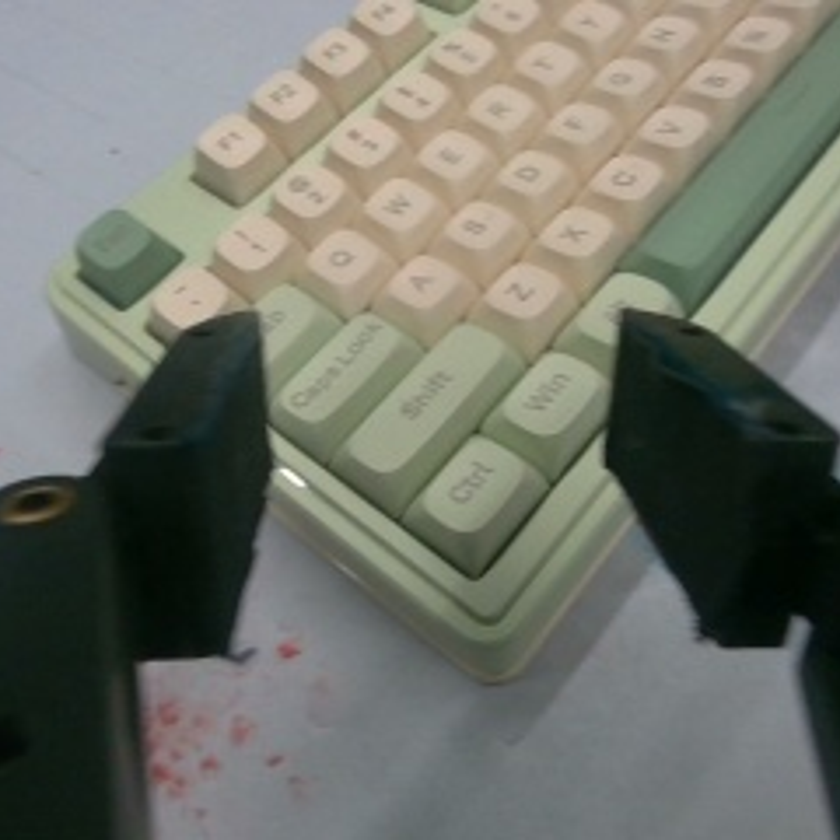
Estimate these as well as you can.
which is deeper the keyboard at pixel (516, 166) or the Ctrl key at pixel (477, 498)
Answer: keyboard
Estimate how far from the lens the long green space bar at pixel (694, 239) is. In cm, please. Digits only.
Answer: 15.5
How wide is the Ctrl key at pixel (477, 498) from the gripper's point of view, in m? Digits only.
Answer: 0.017
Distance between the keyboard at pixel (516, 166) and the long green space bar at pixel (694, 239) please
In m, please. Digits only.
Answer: 0.044
